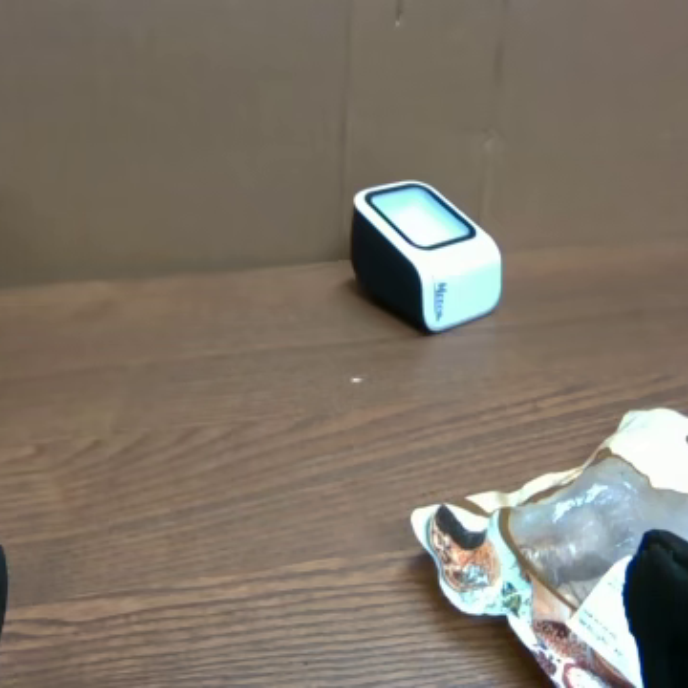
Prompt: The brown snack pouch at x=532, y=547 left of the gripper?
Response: no

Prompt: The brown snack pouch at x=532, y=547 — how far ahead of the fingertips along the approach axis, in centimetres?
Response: 13.8

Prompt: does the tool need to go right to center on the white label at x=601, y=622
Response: yes

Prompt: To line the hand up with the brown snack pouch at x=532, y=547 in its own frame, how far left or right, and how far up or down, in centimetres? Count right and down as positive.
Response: [10.6, 13.0]

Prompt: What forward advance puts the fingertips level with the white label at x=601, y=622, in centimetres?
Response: 9.9

